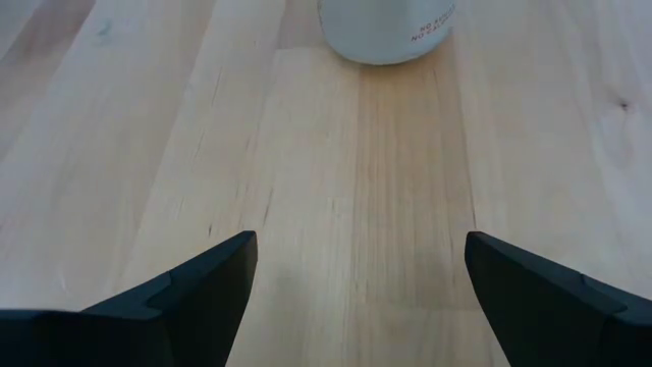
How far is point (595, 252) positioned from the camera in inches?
4.45

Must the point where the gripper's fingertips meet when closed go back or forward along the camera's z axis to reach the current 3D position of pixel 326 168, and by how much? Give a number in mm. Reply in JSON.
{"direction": "forward", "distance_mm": 33}

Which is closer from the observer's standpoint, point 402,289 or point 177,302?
point 177,302

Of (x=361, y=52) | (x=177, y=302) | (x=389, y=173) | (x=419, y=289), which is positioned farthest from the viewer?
(x=361, y=52)

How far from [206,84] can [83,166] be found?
73mm

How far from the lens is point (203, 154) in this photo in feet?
0.509

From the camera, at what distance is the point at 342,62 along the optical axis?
16.9 cm

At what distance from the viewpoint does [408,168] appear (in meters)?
0.137

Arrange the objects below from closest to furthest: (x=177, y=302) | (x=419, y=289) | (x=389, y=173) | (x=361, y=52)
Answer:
1. (x=177, y=302)
2. (x=419, y=289)
3. (x=389, y=173)
4. (x=361, y=52)

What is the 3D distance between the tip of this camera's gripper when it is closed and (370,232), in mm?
19

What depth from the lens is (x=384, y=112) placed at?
151 millimetres

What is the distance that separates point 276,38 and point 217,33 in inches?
1.50

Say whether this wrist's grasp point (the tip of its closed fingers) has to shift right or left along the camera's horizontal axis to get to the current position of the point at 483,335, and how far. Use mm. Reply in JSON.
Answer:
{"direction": "right", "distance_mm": 40}

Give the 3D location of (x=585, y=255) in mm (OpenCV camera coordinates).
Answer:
(89, 24, 113)

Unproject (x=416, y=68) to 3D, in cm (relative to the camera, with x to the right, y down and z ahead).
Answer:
(4.2, -5.8, 16.0)

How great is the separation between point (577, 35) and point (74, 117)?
10.27 inches

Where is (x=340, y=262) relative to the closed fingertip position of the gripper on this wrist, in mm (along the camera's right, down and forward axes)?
(-6, 9, 14)

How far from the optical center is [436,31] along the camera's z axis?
15.2 centimetres

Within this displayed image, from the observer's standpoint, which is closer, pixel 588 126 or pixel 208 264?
pixel 208 264

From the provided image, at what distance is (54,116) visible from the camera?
0.181m

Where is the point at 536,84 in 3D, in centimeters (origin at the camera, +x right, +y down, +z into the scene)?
(9.3, -4.6, 14.7)

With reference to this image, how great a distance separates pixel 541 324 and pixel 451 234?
0.168 feet

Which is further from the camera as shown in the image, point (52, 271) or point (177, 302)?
point (52, 271)

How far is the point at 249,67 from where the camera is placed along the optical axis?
0.580ft

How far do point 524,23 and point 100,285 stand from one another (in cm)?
22.9

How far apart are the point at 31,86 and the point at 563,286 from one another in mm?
273

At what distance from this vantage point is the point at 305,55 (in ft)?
0.574
